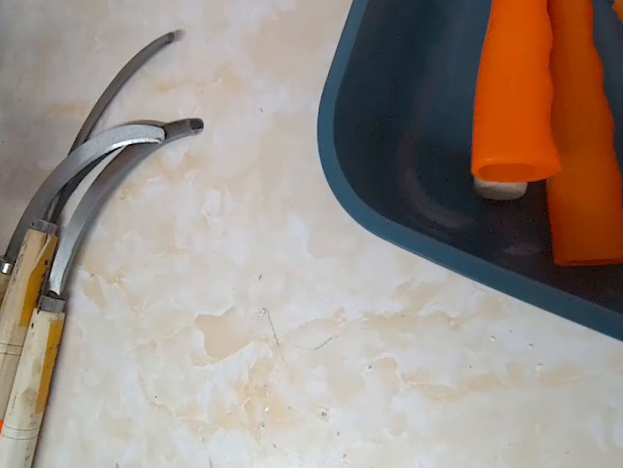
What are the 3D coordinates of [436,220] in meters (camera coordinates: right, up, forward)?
(0.064, 0.006, 0.255)

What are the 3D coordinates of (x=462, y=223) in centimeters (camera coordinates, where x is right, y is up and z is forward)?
(7.7, 0.5, 25.2)

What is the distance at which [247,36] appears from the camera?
34.1cm

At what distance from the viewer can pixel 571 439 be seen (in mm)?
222

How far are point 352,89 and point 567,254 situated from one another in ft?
0.39

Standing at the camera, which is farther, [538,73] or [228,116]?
[228,116]

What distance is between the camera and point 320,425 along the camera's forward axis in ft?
0.89

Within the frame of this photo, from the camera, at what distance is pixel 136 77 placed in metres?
0.38

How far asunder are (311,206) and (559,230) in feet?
0.45

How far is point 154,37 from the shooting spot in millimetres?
378

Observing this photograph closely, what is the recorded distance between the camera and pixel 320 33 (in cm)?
31.7

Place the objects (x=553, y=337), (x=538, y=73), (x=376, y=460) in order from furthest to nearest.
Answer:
(x=376, y=460), (x=553, y=337), (x=538, y=73)

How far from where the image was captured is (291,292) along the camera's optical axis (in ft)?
0.96

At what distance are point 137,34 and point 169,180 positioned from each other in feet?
0.39

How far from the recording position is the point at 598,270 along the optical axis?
0.734 feet

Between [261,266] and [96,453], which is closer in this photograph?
[261,266]

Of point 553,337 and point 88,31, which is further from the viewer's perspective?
point 88,31

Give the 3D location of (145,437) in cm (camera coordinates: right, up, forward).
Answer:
(-11.1, -12.7, 32.0)

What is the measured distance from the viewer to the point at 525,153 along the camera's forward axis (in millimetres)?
196

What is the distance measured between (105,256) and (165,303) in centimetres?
6.7

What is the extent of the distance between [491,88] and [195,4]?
0.24m

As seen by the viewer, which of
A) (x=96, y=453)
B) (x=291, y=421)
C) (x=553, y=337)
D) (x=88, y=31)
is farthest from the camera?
(x=88, y=31)

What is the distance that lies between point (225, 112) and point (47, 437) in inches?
10.14
